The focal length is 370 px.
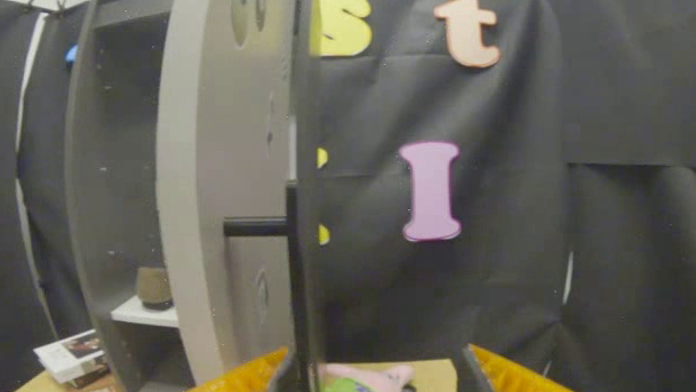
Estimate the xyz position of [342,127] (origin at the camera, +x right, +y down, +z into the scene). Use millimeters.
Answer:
(-17, -219, 1028)

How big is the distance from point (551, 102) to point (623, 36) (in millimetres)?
364

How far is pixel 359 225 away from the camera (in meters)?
1.041

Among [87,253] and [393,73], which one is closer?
[87,253]

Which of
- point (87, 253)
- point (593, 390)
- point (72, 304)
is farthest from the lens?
point (72, 304)

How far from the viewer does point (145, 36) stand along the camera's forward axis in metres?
0.592

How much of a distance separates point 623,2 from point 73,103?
132.8cm

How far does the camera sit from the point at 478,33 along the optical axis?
1.027 meters

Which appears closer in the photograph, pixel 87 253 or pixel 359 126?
pixel 87 253

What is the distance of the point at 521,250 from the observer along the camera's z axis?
106.2cm

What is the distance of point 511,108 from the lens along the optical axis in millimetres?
1044

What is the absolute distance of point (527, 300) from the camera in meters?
1.070

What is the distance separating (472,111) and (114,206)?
948mm

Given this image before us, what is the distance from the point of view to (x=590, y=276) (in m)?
0.950

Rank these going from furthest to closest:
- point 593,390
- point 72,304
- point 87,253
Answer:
point 72,304 > point 593,390 > point 87,253

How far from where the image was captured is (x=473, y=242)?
1061 mm

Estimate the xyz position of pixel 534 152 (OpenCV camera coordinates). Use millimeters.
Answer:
(569, -162, 1049)

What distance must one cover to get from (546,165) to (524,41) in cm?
47.0

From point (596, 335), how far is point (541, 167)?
62.9 cm

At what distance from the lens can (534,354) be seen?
107.6cm

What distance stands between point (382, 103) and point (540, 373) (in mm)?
1180

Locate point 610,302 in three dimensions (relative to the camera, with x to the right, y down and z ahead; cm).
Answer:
(75.8, 34.2, 84.9)
